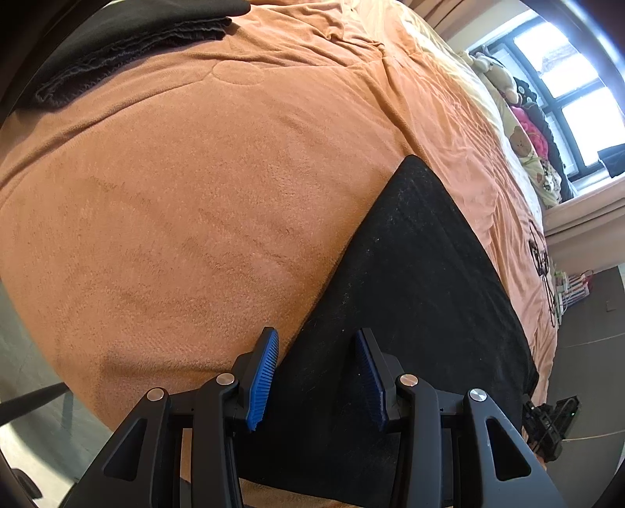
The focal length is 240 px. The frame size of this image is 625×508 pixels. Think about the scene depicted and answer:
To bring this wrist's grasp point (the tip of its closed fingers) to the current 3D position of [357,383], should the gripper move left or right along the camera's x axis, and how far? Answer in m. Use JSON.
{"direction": "right", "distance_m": 0.024}

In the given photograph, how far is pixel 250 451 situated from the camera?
3.49 inches

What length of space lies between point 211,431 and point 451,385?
0.647 feet

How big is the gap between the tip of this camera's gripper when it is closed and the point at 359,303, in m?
0.031

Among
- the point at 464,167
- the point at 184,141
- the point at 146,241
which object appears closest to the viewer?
the point at 146,241

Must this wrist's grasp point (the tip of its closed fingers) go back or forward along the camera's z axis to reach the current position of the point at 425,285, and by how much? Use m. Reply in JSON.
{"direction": "forward", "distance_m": 0.044}

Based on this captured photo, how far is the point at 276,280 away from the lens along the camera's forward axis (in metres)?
0.136

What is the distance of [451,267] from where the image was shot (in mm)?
201

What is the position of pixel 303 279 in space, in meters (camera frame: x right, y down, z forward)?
(-0.007, 0.005, 0.145)

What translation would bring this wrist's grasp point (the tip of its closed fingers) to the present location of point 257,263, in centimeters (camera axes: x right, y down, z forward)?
(-3.2, -3.9, 0.3)

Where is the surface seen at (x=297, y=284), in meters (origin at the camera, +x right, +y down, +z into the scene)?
(-0.010, 0.008, 0.142)

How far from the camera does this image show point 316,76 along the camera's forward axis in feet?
0.718

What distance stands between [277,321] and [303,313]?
17 millimetres

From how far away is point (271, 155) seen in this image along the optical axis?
0.158m

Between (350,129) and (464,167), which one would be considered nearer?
(350,129)

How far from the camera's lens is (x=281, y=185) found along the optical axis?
6.11 inches

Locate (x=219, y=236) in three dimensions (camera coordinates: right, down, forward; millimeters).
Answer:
(-53, -19, 126)

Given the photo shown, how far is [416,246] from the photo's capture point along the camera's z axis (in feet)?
0.587

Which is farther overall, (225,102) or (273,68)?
(273,68)

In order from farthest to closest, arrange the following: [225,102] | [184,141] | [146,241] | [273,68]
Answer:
[273,68] → [225,102] → [184,141] → [146,241]

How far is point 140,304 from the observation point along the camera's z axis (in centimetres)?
9.5

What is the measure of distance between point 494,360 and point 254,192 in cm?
31.5

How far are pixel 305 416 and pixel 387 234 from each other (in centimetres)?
12.8

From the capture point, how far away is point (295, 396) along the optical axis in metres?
0.104

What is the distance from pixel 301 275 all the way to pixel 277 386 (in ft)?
0.223

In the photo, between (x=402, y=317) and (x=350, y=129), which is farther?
(x=350, y=129)

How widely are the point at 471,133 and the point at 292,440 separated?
2.428 ft
